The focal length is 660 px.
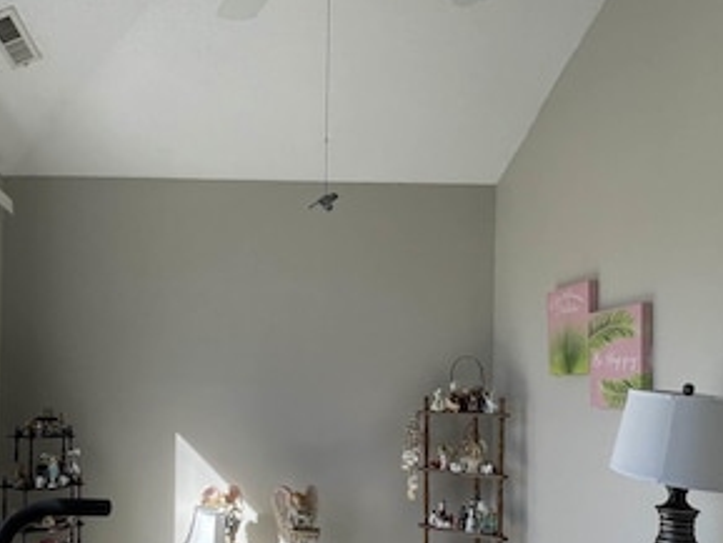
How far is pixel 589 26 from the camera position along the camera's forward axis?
3439 millimetres

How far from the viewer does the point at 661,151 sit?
2.83 meters

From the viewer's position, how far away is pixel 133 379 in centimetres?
364

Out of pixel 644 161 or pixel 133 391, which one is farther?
pixel 133 391

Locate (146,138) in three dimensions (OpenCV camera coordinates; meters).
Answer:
(-1.22, -0.73, 3.67)

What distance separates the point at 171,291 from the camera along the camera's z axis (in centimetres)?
378

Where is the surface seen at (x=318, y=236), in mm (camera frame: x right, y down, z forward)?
(-294, -184, 4038)

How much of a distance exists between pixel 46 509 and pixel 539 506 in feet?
8.90

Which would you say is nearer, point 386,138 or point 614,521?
point 614,521

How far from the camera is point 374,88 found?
3.64 meters

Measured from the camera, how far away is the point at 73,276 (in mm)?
3664

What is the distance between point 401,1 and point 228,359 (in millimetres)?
1984

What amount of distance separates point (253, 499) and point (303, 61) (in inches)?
92.6

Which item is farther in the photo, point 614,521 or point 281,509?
point 281,509

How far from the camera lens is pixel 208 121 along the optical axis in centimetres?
365

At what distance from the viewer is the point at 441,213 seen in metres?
4.22

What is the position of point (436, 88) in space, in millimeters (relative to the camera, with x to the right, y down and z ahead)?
(317, -884, 3688)

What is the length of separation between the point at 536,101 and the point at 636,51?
775mm

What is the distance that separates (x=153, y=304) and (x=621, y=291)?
236 cm

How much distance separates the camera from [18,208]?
144 inches

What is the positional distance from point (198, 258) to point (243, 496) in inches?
55.9
